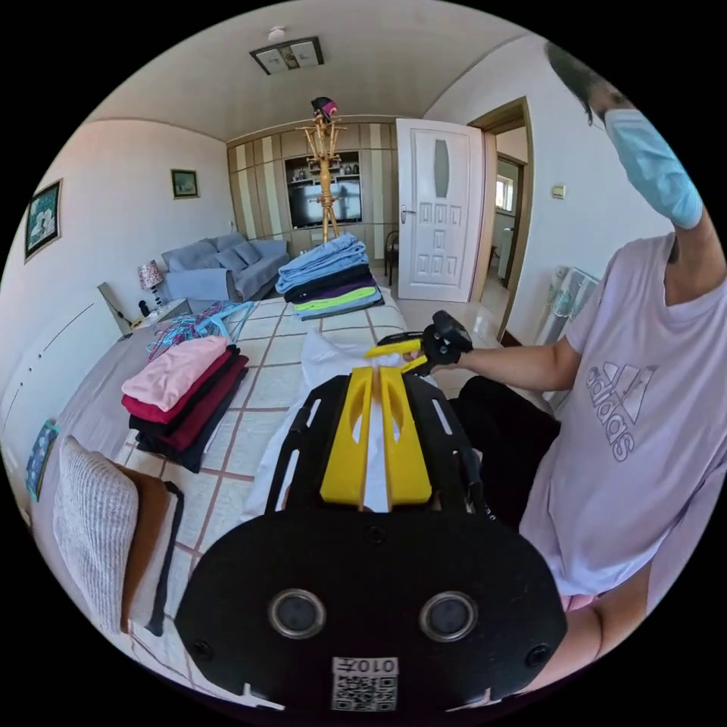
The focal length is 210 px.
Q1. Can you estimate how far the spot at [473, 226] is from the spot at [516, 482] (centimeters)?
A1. approximately 267.7 cm

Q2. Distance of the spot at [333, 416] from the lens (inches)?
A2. approximately 3.6 in

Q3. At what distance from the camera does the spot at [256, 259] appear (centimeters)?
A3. approximately 299.2 cm

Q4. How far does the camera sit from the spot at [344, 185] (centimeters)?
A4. approximately 298.7 cm

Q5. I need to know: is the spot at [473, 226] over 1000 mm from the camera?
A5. yes

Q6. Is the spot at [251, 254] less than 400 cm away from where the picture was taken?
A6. yes

